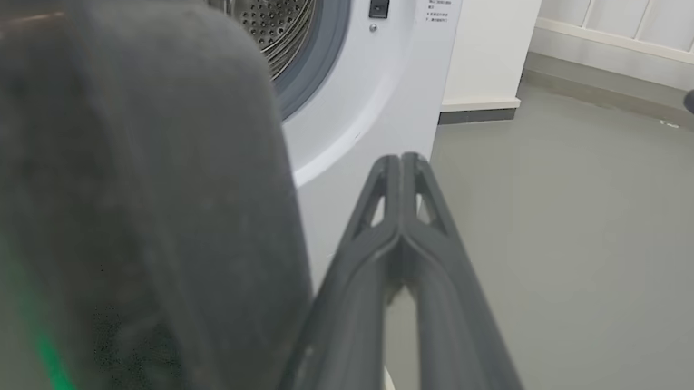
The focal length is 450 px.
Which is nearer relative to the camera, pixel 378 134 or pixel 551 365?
pixel 378 134

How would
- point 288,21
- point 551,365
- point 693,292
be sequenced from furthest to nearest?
point 693,292 > point 551,365 > point 288,21

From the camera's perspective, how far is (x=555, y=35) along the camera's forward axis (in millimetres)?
1811

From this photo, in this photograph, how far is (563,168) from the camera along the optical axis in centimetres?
116.0

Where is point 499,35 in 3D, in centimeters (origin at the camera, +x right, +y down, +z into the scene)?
(44.1, -46.3, 121.5)

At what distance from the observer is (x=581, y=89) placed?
164.7 centimetres

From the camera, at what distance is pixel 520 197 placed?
1.040 m

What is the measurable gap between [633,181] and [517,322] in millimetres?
674

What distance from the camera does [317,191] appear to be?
585 mm

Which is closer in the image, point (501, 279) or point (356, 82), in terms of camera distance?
point (356, 82)

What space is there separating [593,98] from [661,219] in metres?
0.748

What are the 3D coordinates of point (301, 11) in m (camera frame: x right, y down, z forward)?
(-0.052, -0.204, 0.486)

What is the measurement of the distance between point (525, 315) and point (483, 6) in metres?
0.830

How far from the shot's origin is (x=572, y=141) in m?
1.291

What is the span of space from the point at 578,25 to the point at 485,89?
2.658 ft

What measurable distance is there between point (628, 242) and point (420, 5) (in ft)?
2.555

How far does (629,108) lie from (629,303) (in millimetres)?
1072

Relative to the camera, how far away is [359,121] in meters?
0.552

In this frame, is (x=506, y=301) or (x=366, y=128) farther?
(x=506, y=301)

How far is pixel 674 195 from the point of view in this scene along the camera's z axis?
1.093 m

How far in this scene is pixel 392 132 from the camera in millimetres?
562

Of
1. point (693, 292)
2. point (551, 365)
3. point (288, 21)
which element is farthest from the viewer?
point (693, 292)

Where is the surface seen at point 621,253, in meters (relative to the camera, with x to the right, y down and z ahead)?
(0.585, 0.130, 0.899)
